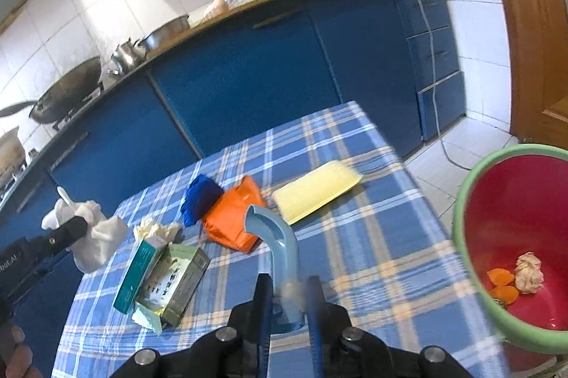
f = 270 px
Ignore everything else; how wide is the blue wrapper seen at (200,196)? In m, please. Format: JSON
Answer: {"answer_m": 0.03}
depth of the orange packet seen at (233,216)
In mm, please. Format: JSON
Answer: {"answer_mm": 276}
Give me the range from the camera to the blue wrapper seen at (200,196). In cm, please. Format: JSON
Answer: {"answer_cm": 28}
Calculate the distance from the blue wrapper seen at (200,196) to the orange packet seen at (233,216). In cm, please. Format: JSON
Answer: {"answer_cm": 5}
